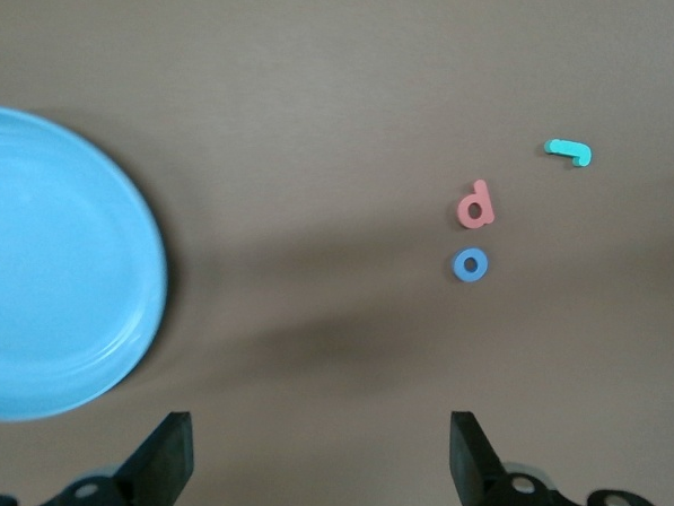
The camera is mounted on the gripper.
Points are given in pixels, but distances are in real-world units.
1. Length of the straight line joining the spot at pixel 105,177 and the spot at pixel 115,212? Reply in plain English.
Straight line: 23mm.
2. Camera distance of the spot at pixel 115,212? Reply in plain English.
About 287mm from the camera.
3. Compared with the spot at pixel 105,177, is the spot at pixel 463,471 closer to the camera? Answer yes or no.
yes
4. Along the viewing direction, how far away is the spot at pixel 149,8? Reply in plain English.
Somewhere near 278mm.
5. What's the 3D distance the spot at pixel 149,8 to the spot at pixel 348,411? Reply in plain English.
roughly 310mm
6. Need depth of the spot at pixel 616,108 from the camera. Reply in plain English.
About 308mm from the camera.
